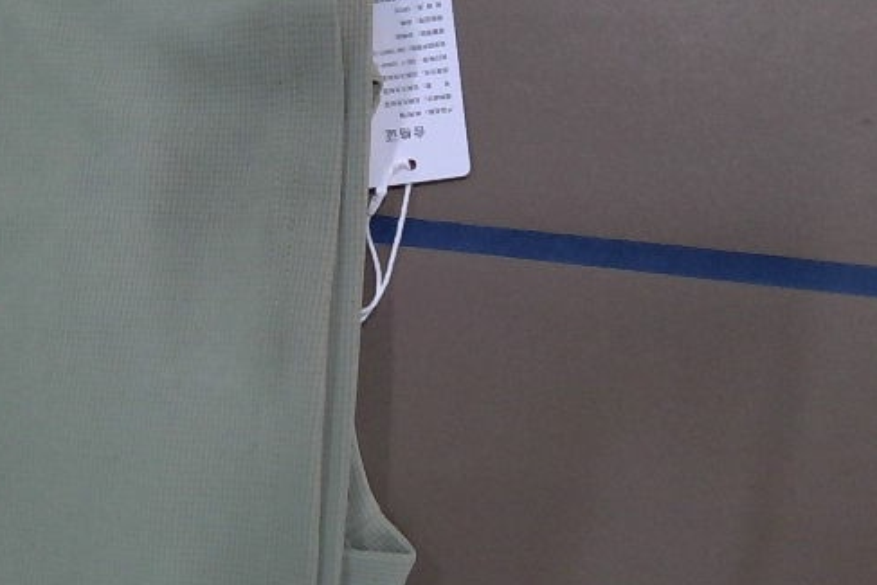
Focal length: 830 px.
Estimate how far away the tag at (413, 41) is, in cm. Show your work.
True size ~ 2.8 cm
Edge pixels: (373, 41), (454, 41)
Apparent size = 454 - 373 = 81 px
Distance from the camera = focal length * true size / apparent size = 830 * 2.8 / 81 = 28.7 cm
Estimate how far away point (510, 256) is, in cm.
28.0
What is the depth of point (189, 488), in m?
0.280
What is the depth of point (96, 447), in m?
0.284
